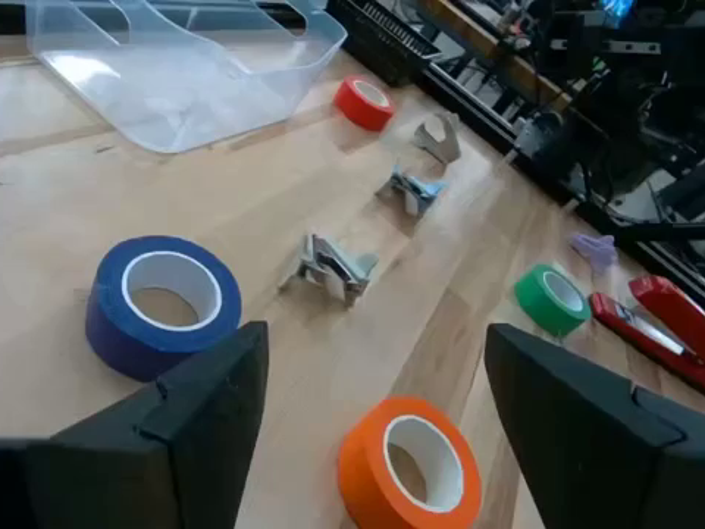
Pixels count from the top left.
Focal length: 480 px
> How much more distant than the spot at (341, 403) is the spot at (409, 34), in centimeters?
43.3cm
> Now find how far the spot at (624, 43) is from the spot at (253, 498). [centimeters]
51.7cm
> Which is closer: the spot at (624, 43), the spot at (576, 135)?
the spot at (624, 43)
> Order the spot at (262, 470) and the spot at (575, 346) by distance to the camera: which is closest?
the spot at (262, 470)
